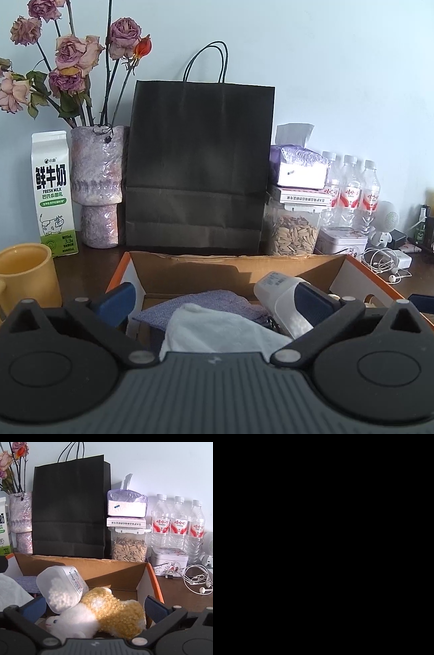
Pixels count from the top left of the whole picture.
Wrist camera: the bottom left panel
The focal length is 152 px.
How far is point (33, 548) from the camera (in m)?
0.530
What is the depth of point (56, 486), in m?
0.418
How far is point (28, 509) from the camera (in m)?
0.472
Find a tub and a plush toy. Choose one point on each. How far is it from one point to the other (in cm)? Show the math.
Tub: pixel (63, 587), depth ≈ 20.5 cm
Plush toy: pixel (106, 610), depth ≈ 19.6 cm
Gap in the image plane ≈ 6.5 cm
Depth gap = 20.5 − 19.6 = 0.9 cm
Total distance = √(gap in the image plane² + depth gap²) = √(6.5² + 0.9²) = 6.6 cm
